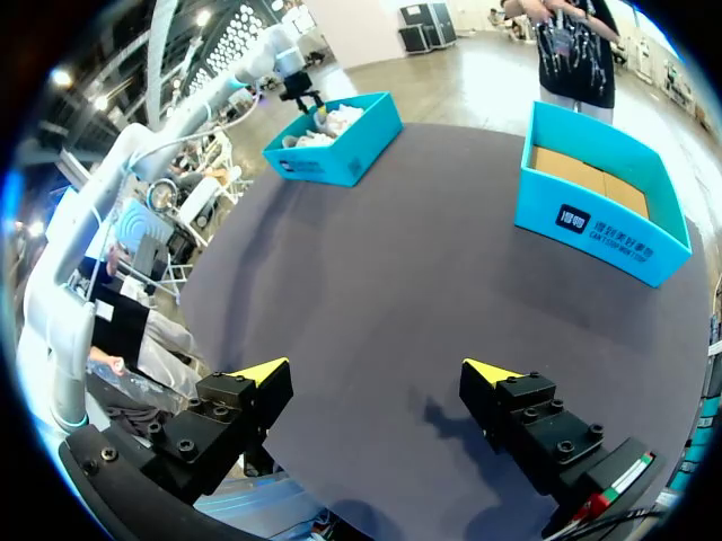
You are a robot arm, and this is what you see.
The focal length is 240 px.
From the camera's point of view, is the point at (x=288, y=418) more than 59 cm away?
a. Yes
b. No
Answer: b.
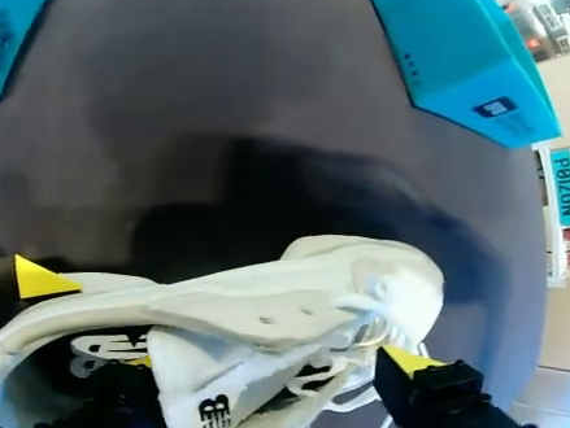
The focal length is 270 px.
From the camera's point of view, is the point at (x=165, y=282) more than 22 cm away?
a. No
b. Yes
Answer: a.
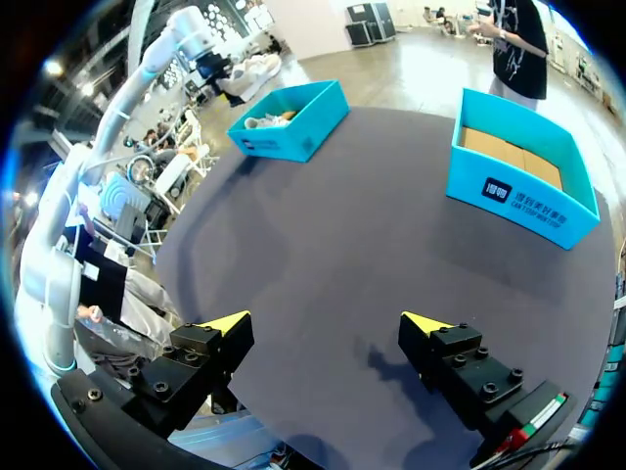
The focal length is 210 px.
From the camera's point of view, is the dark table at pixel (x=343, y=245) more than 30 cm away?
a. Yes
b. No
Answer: a.
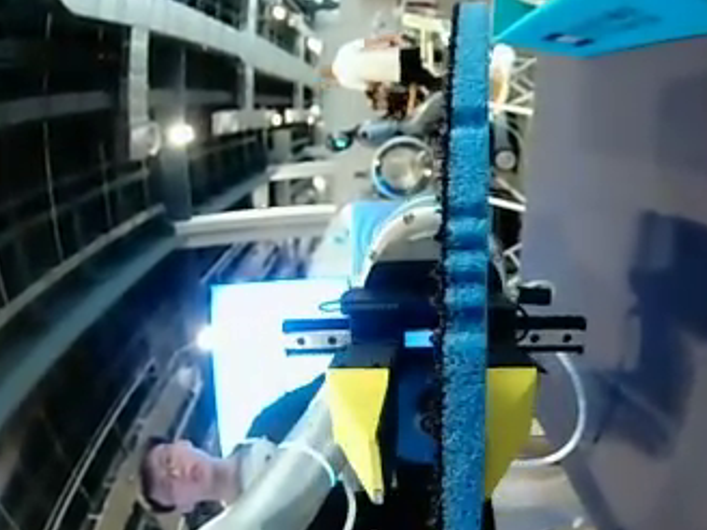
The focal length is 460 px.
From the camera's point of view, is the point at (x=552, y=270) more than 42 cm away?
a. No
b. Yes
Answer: b.
